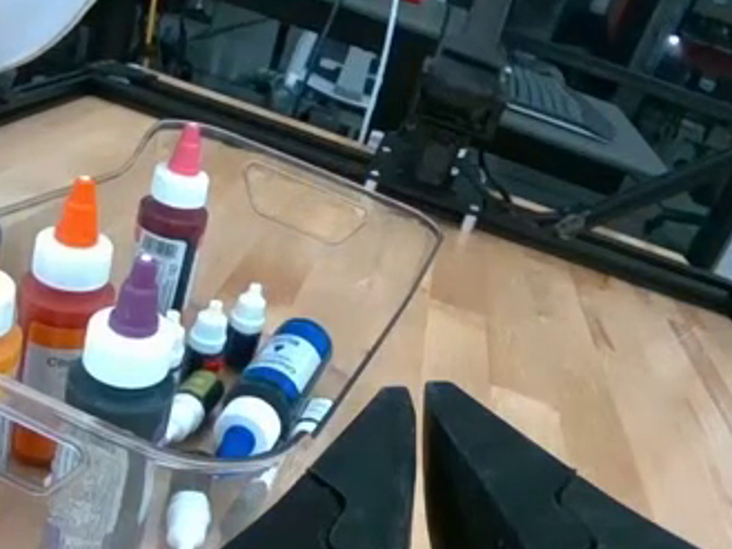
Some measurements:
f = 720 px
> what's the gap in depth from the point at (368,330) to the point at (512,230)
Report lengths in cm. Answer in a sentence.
Behind the point at (368,330), at a greater camera distance, sits the point at (512,230), by 27.7 cm.
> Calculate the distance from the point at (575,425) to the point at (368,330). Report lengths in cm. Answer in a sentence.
The distance separating the point at (575,425) and the point at (368,330) is roughly 15.0 cm.
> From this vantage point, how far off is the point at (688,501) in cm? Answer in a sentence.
The camera depth at the point at (688,501) is 43.3 cm.
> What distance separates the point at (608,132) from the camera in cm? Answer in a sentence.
Relative to the camera, the point at (608,132) sits at a depth of 106.0 cm.
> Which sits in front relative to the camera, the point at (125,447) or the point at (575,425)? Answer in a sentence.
The nearer to the camera, of the point at (125,447) and the point at (575,425), is the point at (125,447).
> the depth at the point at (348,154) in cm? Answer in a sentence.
Seen from the camera, the point at (348,154) lies at a depth of 82.1 cm.
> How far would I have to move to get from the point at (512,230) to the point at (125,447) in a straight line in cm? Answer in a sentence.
The point at (125,447) lies at a distance from the point at (512,230) of about 63.2 cm.
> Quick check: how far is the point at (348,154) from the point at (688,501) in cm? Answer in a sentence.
A string stretched from the point at (348,154) to the point at (688,501) would measure 52.1 cm.
